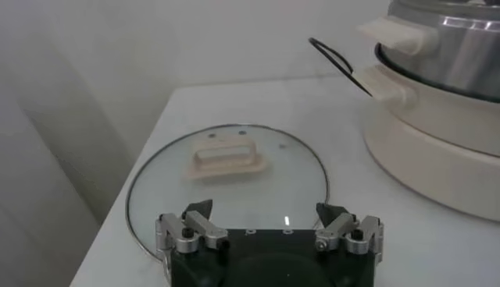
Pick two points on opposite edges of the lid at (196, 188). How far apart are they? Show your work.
Real size ≈ 28.7 cm
Opposite edges: (126, 201), (323, 167)
Size in the image = √((323 − 126)² + (201 − 167)²) = 200 px
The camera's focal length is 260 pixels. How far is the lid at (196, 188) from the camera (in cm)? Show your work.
Distance from the camera = focal length × real size / size in the image = 260 × 28.7 / 200 = 37.3 cm
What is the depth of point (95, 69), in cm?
61.8
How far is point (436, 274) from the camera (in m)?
0.261
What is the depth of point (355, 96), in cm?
55.1
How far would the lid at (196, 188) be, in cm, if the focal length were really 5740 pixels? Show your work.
Distance from the camera = focal length × real size / size in the image = 5740 × 28.7 / 200 = 823.7 cm
